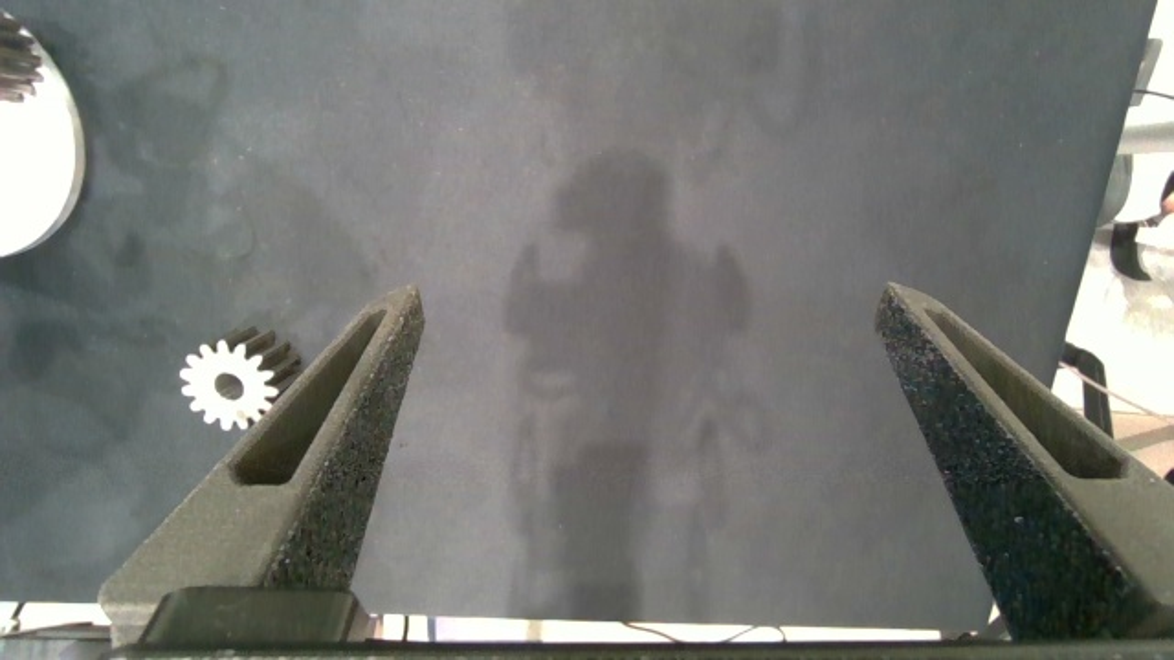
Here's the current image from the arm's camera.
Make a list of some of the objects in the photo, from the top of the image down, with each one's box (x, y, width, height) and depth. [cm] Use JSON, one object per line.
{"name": "white round disc", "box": [0, 44, 84, 213], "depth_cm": 30.1}
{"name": "white gear", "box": [180, 341, 99, 90], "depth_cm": 31.3}

